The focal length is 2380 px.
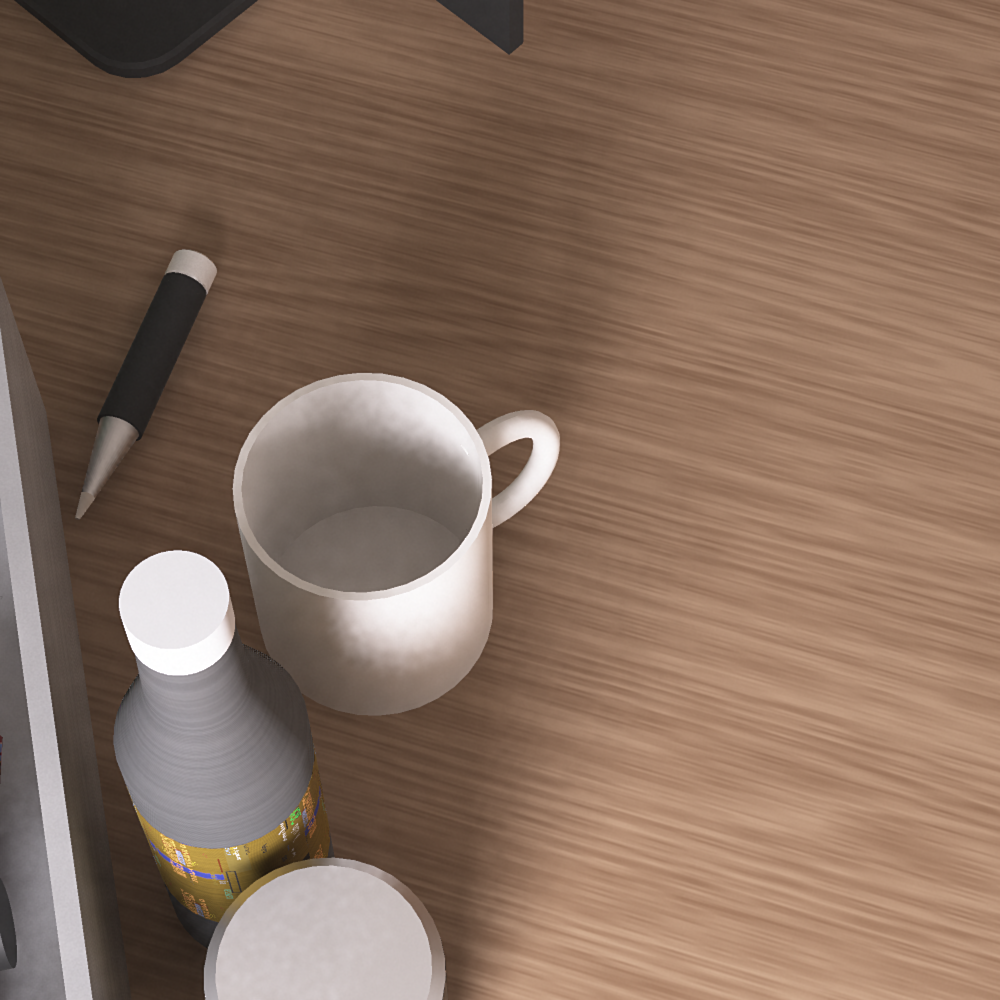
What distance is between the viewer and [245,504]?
2.716 feet

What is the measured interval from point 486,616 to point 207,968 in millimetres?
199

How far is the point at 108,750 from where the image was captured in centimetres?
87.6

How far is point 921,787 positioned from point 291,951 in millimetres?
262

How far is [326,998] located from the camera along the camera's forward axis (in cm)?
72.0

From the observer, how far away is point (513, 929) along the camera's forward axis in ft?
2.77

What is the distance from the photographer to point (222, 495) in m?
0.93

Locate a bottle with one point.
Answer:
[212, 743]

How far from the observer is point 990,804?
0.87 meters

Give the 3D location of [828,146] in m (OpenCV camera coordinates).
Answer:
(0.139, -0.149, 1.004)

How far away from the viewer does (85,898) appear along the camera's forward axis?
0.74 metres

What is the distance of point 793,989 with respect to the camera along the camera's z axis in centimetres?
83.4

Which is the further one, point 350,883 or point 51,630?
point 51,630

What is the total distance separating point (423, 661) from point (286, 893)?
137 mm

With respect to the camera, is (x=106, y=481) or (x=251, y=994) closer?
(x=251, y=994)

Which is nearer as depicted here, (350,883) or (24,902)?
(350,883)

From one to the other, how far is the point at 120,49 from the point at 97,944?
42.5 centimetres

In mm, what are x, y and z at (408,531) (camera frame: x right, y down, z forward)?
(-35, 12, 914)
